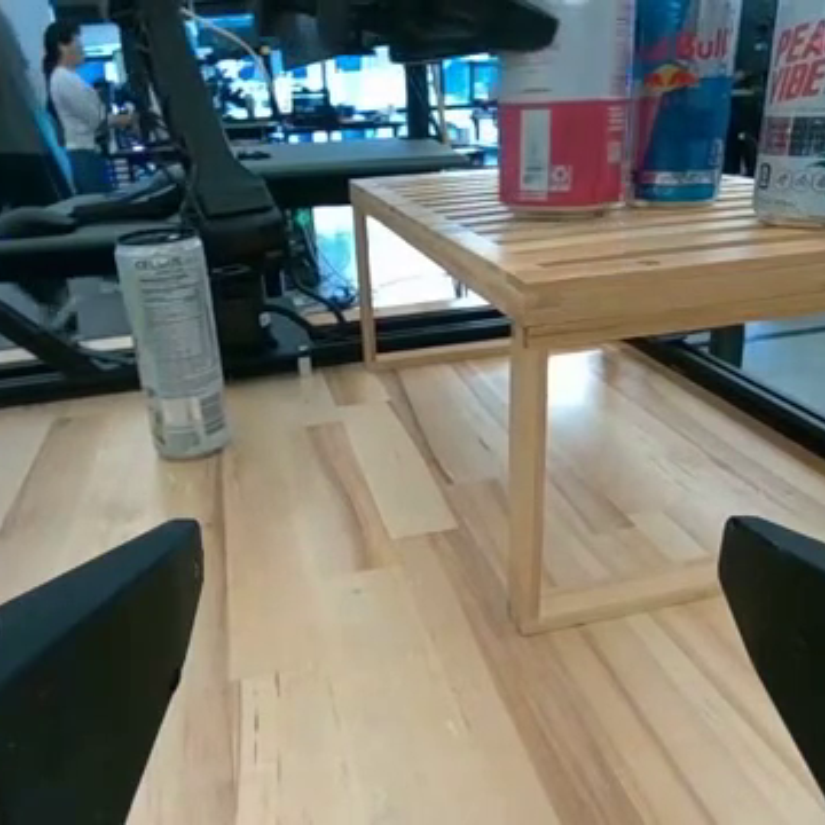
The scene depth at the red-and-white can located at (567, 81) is 35.9 cm.
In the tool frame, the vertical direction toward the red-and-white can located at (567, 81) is up.
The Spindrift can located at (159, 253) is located 42.2 cm from the end effector's fingertips.
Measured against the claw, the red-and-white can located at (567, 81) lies right.
